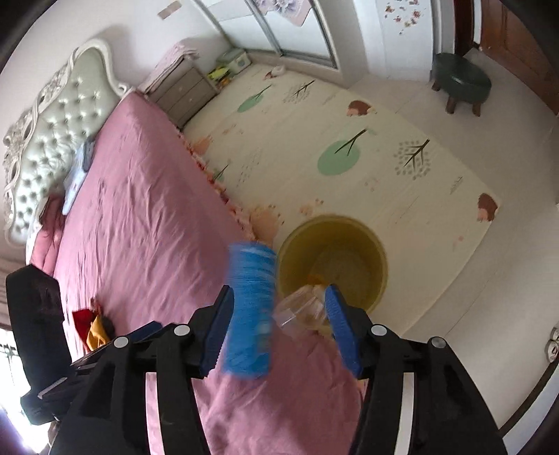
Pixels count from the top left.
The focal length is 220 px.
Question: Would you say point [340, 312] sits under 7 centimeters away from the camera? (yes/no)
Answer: No.

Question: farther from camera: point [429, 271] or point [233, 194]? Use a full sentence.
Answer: As for point [429, 271] and point [233, 194], the farther away is point [233, 194].

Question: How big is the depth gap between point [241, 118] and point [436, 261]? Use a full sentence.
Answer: The depth gap between point [436, 261] and the farther point [241, 118] is 56.4 centimeters.

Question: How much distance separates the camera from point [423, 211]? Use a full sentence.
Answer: From where the picture was taken, point [423, 211] is about 66.7 centimeters away.

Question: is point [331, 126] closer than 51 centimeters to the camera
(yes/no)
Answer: No.

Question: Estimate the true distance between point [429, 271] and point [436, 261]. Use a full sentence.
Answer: The straight-line distance between point [429, 271] and point [436, 261] is 4.7 centimeters.

